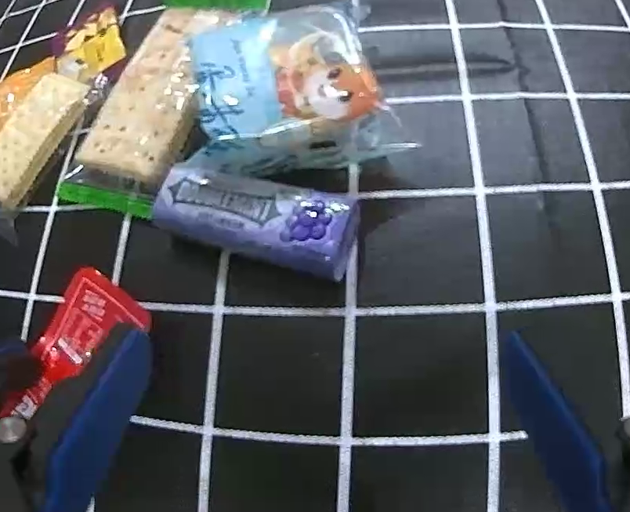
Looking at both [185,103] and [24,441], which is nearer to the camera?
[24,441]

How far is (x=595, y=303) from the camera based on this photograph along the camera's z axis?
0.495 ft

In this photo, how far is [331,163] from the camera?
0.589 ft

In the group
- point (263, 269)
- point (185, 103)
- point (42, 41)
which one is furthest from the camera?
point (42, 41)

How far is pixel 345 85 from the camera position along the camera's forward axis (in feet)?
0.53

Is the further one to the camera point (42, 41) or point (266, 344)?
point (42, 41)

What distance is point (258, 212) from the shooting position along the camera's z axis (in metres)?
0.17

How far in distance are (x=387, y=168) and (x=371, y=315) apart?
5.9cm

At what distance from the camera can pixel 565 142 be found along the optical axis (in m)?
0.17

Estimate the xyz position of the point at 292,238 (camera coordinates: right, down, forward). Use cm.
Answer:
(-0.7, -0.6, 16.1)

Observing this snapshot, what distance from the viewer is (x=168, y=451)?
0.16m

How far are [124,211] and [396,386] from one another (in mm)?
134

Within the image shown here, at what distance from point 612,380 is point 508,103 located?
0.396 feet

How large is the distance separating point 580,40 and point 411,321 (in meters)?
0.16

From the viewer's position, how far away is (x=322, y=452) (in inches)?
6.01

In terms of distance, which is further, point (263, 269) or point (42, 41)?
point (42, 41)

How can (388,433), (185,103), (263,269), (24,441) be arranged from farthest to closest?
1. (185,103)
2. (263,269)
3. (388,433)
4. (24,441)

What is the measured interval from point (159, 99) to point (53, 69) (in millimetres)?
104

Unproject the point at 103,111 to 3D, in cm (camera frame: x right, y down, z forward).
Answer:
(-10.5, -6.9, 21.3)

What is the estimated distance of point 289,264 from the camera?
6.50 inches

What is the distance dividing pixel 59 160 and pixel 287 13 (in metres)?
0.14

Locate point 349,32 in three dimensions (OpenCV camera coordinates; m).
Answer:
(0.013, -0.085, 0.169)

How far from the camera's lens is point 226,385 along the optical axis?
0.547ft
